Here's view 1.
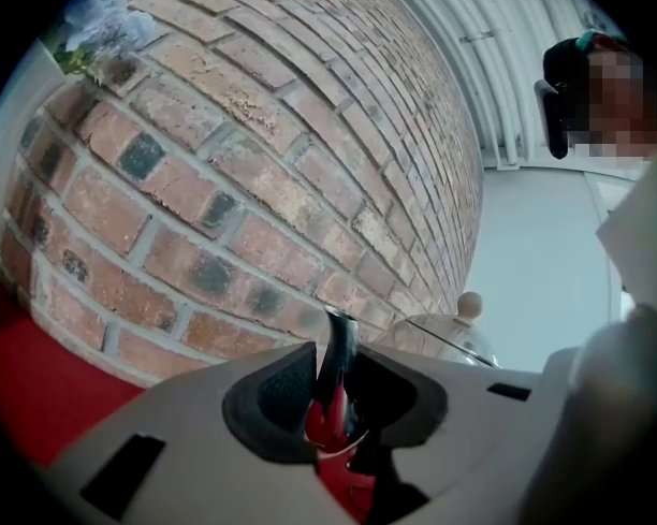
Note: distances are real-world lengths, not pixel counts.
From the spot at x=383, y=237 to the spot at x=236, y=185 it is 23.7 centimeters.
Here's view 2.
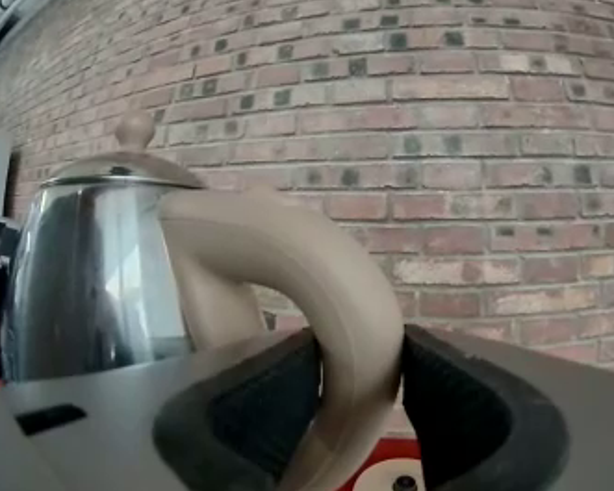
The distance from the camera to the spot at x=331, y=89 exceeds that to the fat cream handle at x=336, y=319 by 41.3 centimeters.
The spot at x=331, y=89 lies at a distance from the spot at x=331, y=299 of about 53.1 centimeters.
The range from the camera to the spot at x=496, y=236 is 42.2 centimeters.
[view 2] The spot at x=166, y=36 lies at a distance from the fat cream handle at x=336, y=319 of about 95.4 centimeters.
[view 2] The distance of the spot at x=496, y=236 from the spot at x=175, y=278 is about 49.1 centimeters.
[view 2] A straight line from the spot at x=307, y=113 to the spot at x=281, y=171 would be 12.9 centimeters long.
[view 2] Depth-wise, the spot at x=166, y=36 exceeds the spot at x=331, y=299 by 57.2 centimeters.
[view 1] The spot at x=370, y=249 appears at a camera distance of 26.3 centimeters.
